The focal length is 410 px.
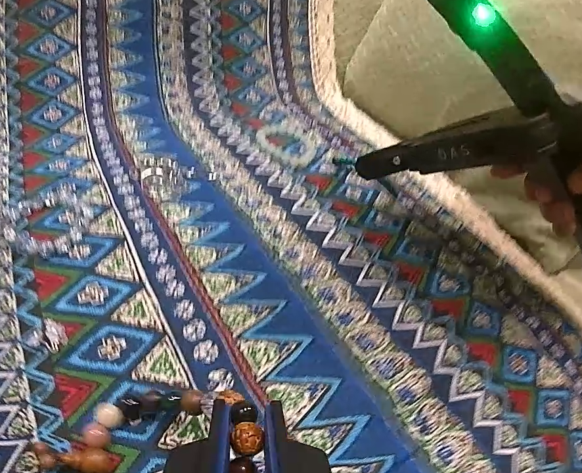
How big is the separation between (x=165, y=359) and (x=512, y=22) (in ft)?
1.323

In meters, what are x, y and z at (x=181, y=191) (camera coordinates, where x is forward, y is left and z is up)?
(0.280, 0.077, 0.034)

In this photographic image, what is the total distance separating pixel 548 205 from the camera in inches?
8.61

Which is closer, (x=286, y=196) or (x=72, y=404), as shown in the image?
(x=72, y=404)

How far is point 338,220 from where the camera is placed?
29.3 centimetres

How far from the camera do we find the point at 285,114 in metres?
0.426

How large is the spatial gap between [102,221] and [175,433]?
15.1 centimetres

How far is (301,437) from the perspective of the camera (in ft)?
0.520

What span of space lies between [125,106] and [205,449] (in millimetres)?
349

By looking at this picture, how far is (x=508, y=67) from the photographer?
0.181 meters

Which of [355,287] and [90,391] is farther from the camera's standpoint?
[355,287]

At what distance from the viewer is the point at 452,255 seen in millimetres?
292

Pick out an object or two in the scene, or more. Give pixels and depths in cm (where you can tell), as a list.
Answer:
- brown bead bracelet [248,440]
- patterned cloth [377,292]: 24.1 cm

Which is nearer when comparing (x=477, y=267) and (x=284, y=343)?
(x=284, y=343)

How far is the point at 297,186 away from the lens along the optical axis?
316 millimetres

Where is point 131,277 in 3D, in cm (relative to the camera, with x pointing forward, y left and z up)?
(20.9, 8.8, -2.1)

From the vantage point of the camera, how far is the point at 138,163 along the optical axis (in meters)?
0.300

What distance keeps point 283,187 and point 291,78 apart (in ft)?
0.701
